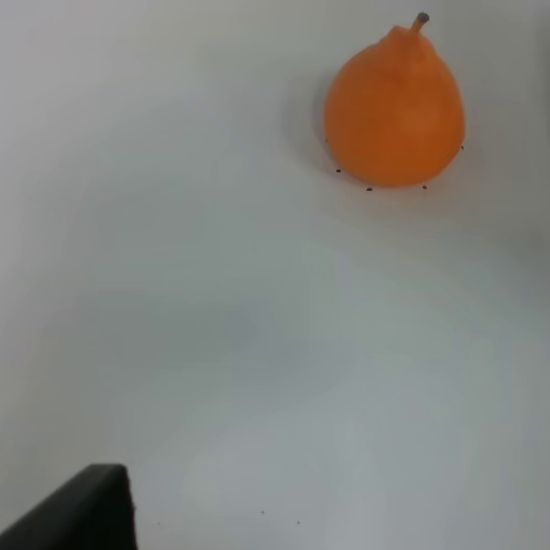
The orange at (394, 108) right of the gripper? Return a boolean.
true
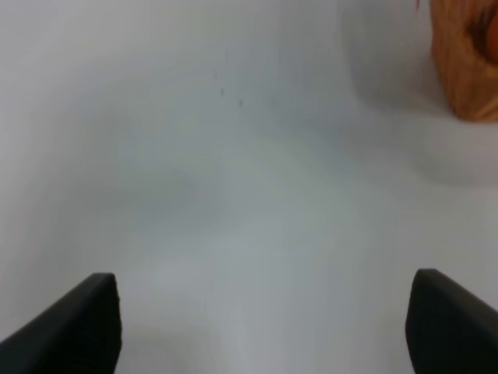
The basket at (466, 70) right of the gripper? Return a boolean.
true
